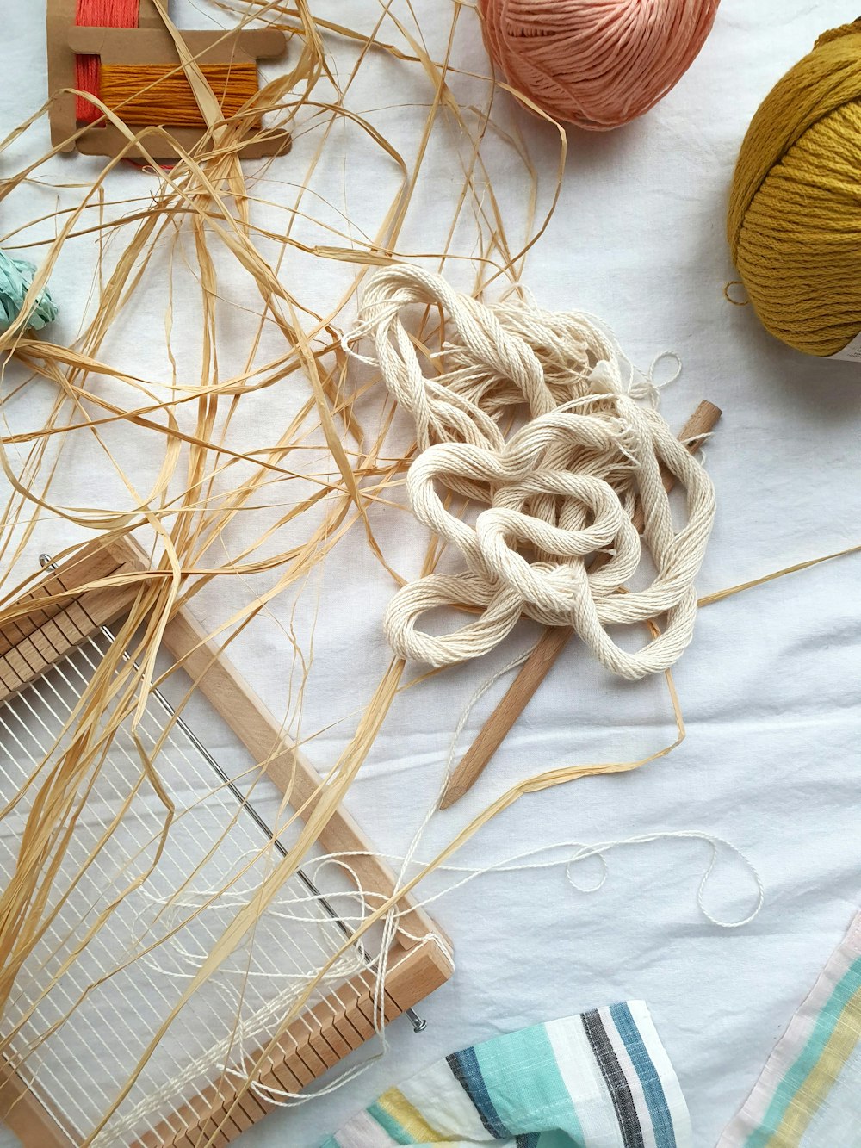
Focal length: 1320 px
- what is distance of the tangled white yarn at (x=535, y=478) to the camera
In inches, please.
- It's roughly 19.3 in from the lens.
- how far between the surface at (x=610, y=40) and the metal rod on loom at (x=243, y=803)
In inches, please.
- It's about 11.9 in.
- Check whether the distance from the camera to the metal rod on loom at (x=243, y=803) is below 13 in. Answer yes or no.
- no
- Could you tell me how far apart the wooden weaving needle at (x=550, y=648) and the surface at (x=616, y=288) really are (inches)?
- roughly 5.7 in
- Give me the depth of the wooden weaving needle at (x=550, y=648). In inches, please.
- The wooden weaving needle at (x=550, y=648) sits about 19.9 in away.
